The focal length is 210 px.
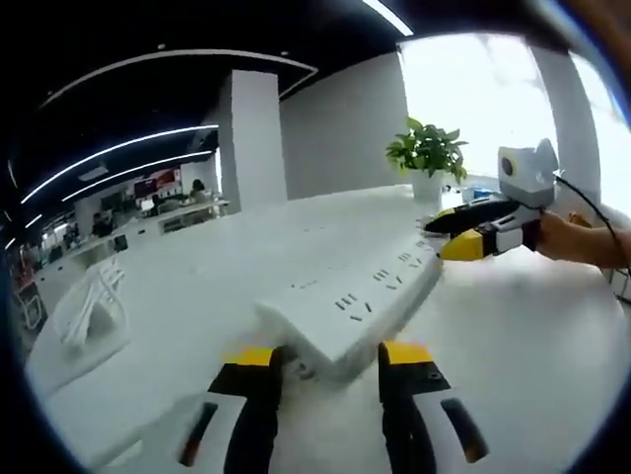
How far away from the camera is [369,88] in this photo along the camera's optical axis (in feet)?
6.356

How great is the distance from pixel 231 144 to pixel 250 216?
87.67 inches

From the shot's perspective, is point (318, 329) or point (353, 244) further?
point (353, 244)

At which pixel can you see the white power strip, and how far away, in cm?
(360, 301), 13.6 cm

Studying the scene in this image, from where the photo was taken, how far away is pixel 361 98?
2.057 m

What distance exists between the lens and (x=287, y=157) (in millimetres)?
3177

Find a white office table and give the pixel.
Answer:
(532, 336)

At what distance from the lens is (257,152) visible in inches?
96.26

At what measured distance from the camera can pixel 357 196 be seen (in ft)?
3.088

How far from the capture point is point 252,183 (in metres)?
2.533

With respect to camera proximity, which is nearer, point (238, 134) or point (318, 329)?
point (318, 329)

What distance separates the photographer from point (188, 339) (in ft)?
0.446

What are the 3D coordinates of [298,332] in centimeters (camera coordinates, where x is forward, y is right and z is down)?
(11.2, -1.5, 4.8)

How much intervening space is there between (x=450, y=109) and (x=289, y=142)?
2446mm

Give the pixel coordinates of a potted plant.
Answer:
(427, 150)

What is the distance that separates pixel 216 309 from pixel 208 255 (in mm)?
191

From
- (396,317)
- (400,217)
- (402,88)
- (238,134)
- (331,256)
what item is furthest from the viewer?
(238,134)

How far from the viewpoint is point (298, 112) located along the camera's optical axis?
2722mm

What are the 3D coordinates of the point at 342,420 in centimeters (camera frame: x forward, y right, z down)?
(7.8, 0.9, 8.6)

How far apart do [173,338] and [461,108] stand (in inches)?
96.34
